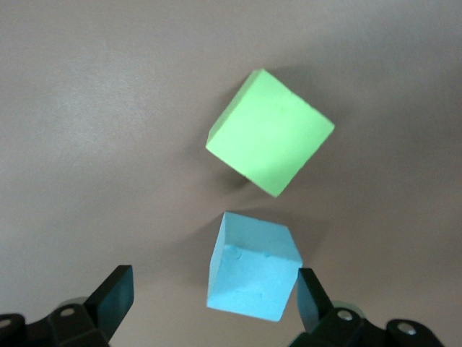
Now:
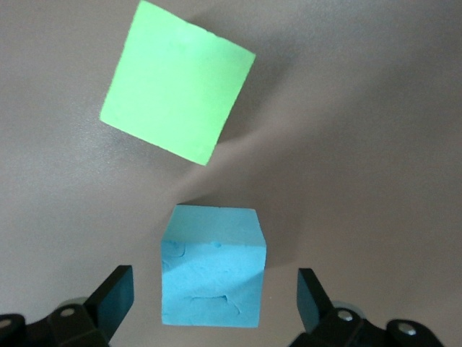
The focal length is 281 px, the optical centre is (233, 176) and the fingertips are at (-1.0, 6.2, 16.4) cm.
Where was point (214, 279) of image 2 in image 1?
[256, 280]
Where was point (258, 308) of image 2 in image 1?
[283, 307]
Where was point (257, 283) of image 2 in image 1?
[288, 289]
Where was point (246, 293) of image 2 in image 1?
[278, 295]
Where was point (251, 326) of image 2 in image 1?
[274, 319]
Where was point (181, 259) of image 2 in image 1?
[236, 261]
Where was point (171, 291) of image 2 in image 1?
[221, 282]
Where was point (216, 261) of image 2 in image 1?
[262, 267]
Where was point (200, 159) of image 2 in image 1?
[273, 191]
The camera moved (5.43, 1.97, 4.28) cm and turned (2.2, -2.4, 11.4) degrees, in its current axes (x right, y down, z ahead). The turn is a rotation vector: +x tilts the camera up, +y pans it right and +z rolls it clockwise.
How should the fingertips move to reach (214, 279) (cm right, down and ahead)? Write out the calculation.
In image 1: (256, 280)
Lens distortion: small
Without the rotation = (256, 280) rotated by (-2.2, 2.4, -11.4) degrees = (290, 285)
Parallax in x = 290 - 214 = 76 px
Pixels from centre = 290 - 233 = 57 px
Depth = (focal length × move right - pixels from centre × move ahead) / parallax = (281 × 5.43 - 57 × 4.28) / 76 = (1525.83 - 243.96) / 76 = 1281.87 / 76 = 16.9 cm
Right of the camera = (x - centre x) × depth / focal length = (214 - 233) × 16.9 / 281 = -1.1 cm
Down from the camera = (y - centre y) × depth / focal length = (279 - 176) × 16.9 / 281 = 6.2 cm
Offset = (right, down, depth) - fingertips = (-1.1, 6.2, 16.9) - (-1.0, 6.2, 16.4) = (-0.1, 0.0, 0.5) cm
Between the fingers? maybe
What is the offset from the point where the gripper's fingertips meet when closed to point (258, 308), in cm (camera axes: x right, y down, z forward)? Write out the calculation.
In image 1: (283, 307)
Lens distortion: small
Without the rotation = (283, 307) rotated by (-2.2, 2.4, -11.4) degrees = (323, 308)
Parallax in x = 323 - 258 = 65 px
Pixels from centre = 323 - 233 = 90 px
Depth = (focal length × move right - pixels from centre × move ahead) / parallax = (281 × 5.43 - 90 × 4.28) / 65 = (1525.83 - 385.2) / 65 = 1140.63 / 65 = 17.5 cm
Right of the camera = (x - centre x) × depth / focal length = (258 - 233) × 17.5 / 281 = 1.6 cm
Down from the camera = (y - centre y) × depth / focal length = (308 - 176) × 17.5 / 281 = 8.2 cm
Offset = (right, down, depth) - fingertips = (1.6, 8.2, 17.5) - (-1.0, 6.2, 16.4) = (2.6, 2.0, 1.1) cm
Between the fingers? no
